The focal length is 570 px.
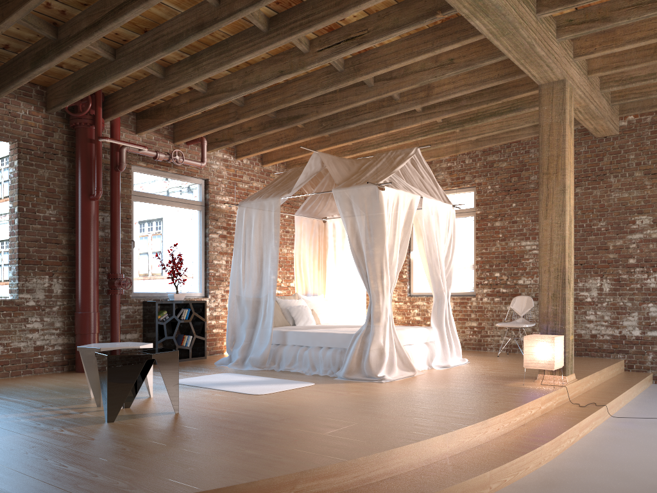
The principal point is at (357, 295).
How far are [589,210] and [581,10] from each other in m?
3.40

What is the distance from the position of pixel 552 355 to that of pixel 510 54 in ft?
9.41

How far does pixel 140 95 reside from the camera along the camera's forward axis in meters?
6.56

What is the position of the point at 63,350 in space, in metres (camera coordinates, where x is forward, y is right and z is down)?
(6.83, -3.54, 0.66)

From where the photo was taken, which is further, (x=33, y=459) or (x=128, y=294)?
(x=128, y=294)

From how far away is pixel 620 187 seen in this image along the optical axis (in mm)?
7931

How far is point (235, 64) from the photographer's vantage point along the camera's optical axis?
5.69m

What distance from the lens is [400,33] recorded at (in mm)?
5225

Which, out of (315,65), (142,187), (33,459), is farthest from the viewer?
(142,187)

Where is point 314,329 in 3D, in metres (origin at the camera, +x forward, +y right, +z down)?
(6.93, -0.51, 0.42)

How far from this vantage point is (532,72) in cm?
564

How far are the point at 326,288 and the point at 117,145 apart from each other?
3.59 meters

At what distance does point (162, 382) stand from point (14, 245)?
2460 millimetres

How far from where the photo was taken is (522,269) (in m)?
8.74

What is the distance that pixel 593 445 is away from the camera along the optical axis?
4.57 meters

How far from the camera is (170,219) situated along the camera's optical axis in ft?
26.8

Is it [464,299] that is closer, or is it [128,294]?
[128,294]

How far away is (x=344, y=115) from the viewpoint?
25.5ft

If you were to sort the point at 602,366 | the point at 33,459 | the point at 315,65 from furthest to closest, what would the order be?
the point at 602,366, the point at 315,65, the point at 33,459

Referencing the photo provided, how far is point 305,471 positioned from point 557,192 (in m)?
4.22

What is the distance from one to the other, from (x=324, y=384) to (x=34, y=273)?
3.69 m

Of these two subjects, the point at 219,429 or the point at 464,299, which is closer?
the point at 219,429

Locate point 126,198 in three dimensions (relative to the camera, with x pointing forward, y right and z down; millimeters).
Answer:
(7507, -3065, -1292)
